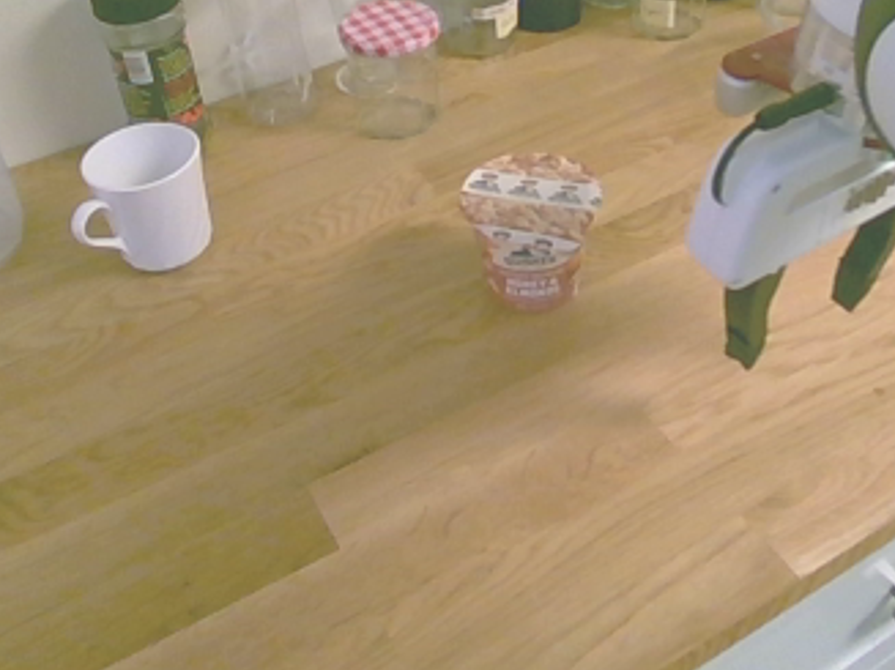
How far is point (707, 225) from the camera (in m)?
0.521
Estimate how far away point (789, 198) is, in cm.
51.6
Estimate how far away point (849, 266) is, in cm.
64.8
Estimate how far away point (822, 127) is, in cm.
51.1
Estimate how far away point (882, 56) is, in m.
0.373
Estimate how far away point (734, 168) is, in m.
0.495
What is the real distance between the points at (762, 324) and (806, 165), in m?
0.124
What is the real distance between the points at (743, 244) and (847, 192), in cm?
7.1
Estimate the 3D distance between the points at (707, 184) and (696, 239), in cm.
3.1
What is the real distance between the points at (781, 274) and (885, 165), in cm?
7.7
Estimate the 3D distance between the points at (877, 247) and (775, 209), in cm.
14.8
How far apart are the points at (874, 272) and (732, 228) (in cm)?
17.5
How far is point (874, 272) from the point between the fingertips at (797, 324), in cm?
5.4
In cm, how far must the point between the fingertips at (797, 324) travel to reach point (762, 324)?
6.4
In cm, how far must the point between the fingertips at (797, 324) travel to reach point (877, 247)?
6.5
